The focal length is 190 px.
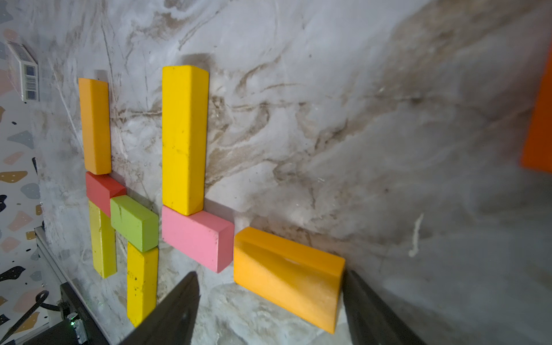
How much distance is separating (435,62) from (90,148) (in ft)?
0.932

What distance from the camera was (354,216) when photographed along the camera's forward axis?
92 millimetres

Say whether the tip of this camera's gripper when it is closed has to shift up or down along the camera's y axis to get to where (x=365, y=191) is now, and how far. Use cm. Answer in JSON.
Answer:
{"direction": "up", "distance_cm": 4.2}

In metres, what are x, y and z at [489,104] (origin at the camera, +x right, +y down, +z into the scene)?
(0.073, -0.021, 0.065)

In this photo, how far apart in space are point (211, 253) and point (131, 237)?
0.108 meters

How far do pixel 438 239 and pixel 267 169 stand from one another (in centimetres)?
8.2

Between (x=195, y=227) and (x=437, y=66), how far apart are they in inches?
5.67

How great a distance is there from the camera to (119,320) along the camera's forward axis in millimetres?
264

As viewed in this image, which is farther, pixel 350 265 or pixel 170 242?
pixel 170 242

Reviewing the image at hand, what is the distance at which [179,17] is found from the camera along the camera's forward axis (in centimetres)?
13.4

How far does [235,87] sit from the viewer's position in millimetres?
117

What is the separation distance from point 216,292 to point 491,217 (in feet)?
0.537

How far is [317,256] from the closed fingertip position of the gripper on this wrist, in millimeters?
25

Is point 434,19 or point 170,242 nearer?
point 434,19

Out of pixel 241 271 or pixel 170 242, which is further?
pixel 170 242

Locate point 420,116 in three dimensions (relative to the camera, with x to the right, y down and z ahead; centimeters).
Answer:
(5.8, -2.0, 7.5)

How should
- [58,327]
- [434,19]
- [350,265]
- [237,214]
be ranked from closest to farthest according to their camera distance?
[434,19], [350,265], [237,214], [58,327]

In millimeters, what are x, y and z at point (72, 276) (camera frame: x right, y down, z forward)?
(-371, 182, 359)

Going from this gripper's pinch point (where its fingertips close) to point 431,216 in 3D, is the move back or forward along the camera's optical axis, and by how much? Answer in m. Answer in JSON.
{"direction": "back", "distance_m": 0.018}

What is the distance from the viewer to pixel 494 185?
2.63 inches

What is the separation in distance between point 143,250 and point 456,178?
220 millimetres

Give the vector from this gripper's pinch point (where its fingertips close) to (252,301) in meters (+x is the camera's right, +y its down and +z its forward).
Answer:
(-0.014, 0.032, 0.037)

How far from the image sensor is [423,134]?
2.95 inches

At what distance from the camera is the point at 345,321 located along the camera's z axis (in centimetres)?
10.0

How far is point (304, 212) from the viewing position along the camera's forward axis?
0.343 ft

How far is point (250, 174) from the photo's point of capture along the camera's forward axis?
0.392 ft

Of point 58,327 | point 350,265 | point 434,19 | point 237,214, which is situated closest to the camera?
point 434,19
